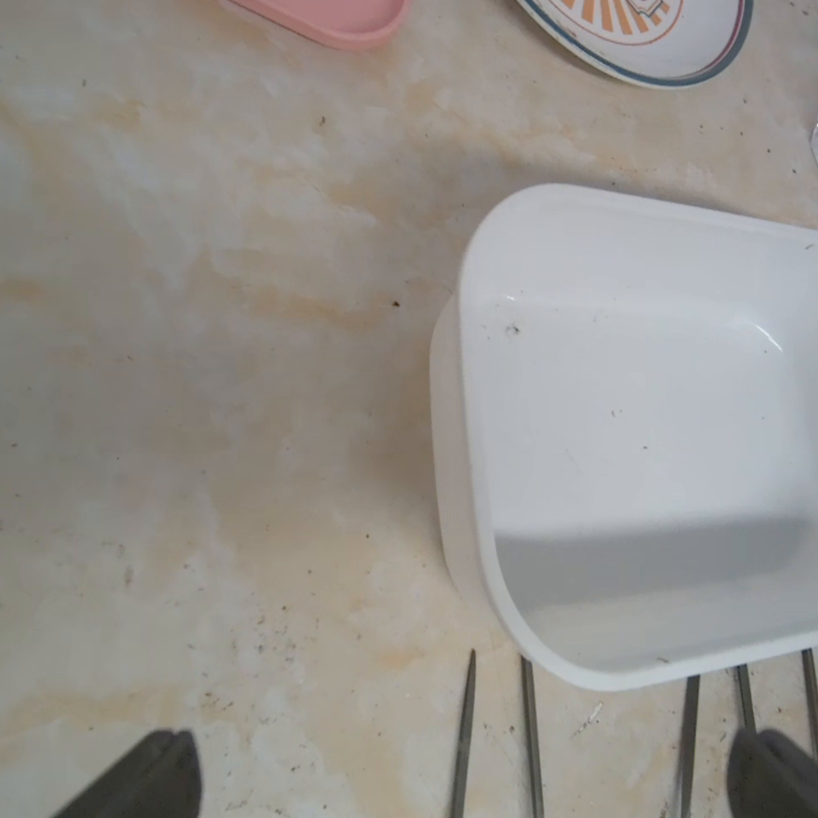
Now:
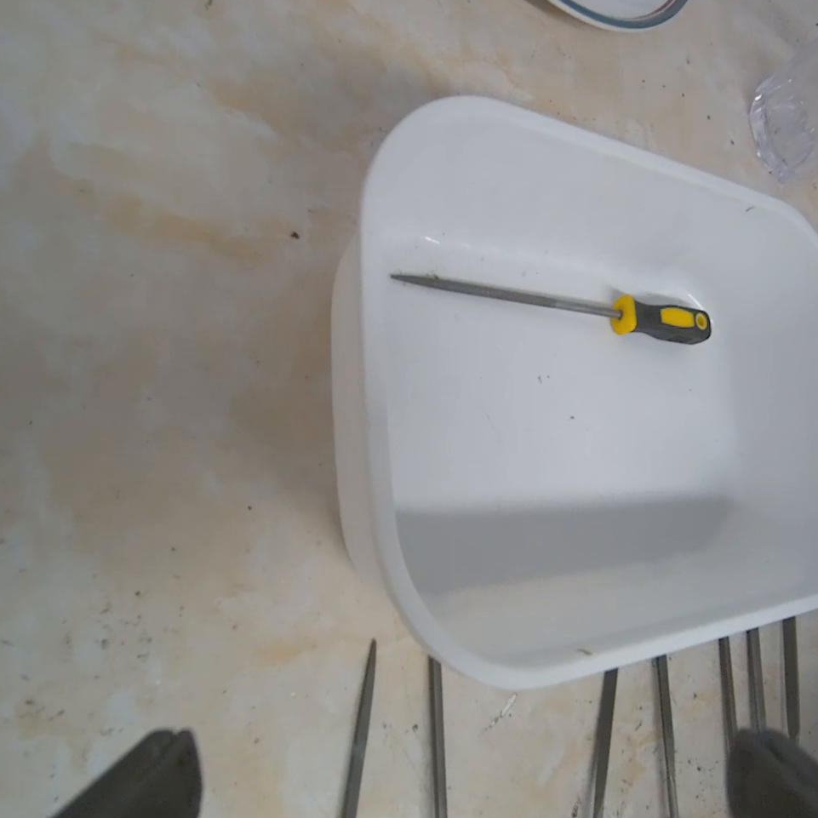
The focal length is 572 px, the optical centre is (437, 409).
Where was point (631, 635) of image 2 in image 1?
[709, 646]
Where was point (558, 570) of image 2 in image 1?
[638, 589]
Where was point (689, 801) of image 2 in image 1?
hidden
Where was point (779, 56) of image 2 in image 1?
out of view
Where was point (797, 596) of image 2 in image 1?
out of view
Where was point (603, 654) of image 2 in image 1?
[681, 662]
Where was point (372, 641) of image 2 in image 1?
[472, 650]
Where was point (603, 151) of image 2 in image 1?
[662, 214]
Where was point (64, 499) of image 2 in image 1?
[228, 532]
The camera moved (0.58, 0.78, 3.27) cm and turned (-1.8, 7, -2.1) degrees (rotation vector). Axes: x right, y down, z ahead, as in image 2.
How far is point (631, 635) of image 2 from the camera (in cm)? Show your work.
Same point in image 1: (709, 646)
Lens distortion: small, but non-square pixels can throw off triangulation
Depth by eye ≈ 19.0 cm
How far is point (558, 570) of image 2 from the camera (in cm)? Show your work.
Same point in image 1: (638, 589)
Lens distortion: small, but non-square pixels can throw off triangulation
Depth by eye ≈ 24.3 cm
